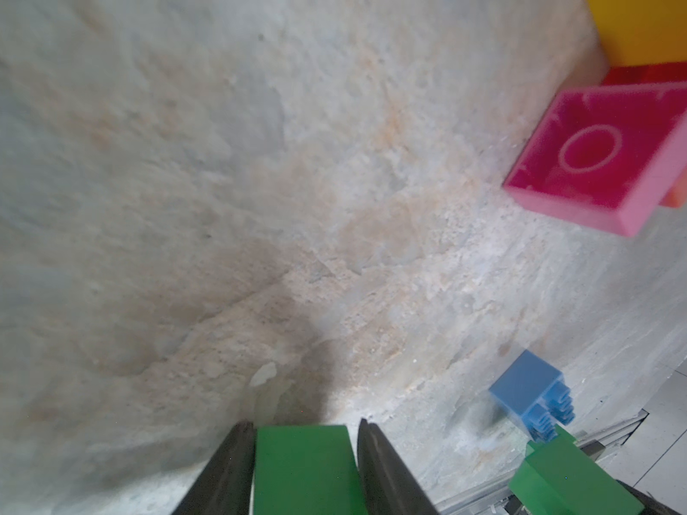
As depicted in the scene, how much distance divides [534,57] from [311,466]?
0.399 ft

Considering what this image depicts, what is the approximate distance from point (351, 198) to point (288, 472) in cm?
7.2

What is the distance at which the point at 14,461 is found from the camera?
0.173ft

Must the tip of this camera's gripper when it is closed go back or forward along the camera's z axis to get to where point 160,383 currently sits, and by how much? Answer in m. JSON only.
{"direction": "back", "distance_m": 0.028}

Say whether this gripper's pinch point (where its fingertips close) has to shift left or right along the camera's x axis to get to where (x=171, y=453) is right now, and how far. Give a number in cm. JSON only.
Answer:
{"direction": "left", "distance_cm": 3.6}

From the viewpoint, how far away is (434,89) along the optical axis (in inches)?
2.95

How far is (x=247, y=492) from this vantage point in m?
0.08

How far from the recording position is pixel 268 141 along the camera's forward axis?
0.06 meters

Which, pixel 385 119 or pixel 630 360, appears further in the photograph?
pixel 630 360

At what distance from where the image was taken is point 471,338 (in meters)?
0.13

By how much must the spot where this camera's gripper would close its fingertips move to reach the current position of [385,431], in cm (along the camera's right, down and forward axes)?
(3.0, 1.8, 3.7)

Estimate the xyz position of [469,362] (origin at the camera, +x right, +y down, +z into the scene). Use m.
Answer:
(0.058, 0.047, 0.142)

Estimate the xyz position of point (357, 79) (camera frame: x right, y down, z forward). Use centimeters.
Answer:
(0.2, -3.5, 6.4)

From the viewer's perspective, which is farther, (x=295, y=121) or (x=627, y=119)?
(x=627, y=119)

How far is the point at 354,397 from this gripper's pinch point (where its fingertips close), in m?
0.02

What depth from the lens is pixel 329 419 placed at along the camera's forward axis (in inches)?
4.11

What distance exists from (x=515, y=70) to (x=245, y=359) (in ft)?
0.34

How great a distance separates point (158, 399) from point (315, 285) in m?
0.05

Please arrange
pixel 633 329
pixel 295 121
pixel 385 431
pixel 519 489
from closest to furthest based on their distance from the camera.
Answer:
pixel 295 121, pixel 385 431, pixel 519 489, pixel 633 329

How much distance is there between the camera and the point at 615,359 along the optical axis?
280 millimetres

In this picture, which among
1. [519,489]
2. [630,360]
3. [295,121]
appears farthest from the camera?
[630,360]

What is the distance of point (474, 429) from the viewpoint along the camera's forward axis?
0.18m

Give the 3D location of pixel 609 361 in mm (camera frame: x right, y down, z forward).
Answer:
(225, 84, 275)

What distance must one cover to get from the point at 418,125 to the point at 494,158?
3.3 centimetres

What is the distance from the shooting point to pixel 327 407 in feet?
0.33

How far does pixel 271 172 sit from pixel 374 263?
0.04m

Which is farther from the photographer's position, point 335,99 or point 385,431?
point 385,431
